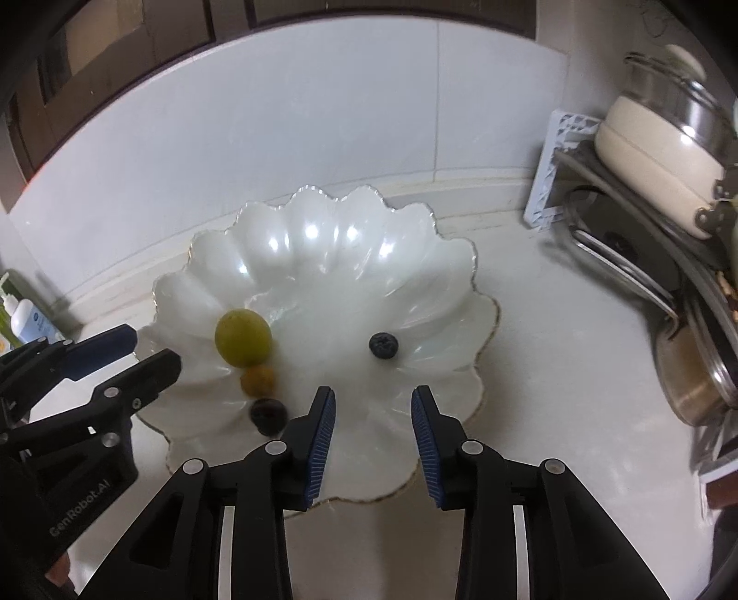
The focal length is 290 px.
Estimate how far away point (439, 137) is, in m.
0.265
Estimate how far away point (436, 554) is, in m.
0.142
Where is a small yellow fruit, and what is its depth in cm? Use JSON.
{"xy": [242, 332], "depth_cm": 20.1}
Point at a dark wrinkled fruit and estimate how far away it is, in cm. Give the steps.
Pixel: (383, 345)
Endpoints: (368, 345), (398, 345)
Apparent span = 398 - 368 = 30 px
Real span ≈ 2.3 cm
Depth = focal length × real span / apparent span = 290 × 2.3 / 30 = 22.2 cm
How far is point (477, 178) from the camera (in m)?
0.313
